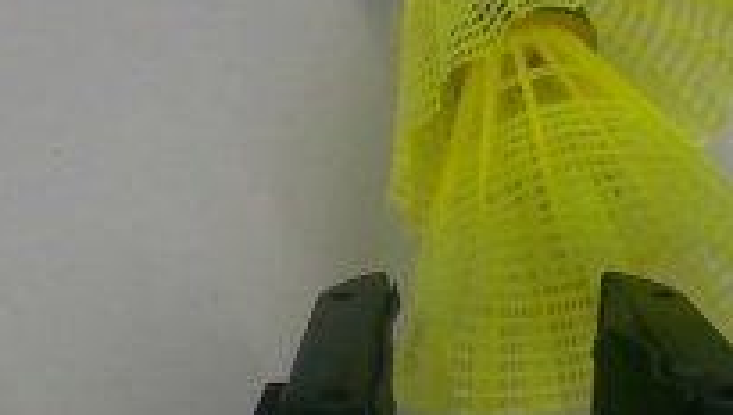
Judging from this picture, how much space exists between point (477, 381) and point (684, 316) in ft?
0.119

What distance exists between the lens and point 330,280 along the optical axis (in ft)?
0.478

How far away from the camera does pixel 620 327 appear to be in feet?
0.281

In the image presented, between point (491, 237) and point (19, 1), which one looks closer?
point (491, 237)

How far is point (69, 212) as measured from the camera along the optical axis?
0.478 ft

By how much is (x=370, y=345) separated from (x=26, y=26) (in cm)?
11.1

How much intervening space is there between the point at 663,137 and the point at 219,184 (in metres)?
0.082

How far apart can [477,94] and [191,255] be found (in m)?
0.065

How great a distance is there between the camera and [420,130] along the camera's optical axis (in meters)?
0.117

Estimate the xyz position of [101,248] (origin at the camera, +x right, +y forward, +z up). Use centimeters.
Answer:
(-4.7, 14.4, -0.8)

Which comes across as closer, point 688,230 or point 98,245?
point 688,230

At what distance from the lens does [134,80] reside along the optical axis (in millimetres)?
156

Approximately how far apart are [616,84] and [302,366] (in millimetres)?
57

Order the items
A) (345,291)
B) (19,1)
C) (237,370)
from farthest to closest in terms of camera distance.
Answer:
1. (19,1)
2. (237,370)
3. (345,291)

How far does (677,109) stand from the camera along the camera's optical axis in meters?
0.139

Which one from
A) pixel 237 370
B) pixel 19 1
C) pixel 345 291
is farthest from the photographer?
pixel 19 1

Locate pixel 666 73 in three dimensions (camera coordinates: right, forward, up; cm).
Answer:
(5.1, 13.1, 2.3)

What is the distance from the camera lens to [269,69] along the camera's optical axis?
160 millimetres

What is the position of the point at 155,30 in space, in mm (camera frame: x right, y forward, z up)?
(-41, 160, 34)

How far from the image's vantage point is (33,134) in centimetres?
15.0

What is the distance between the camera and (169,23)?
0.528ft

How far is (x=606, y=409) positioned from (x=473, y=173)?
36 millimetres
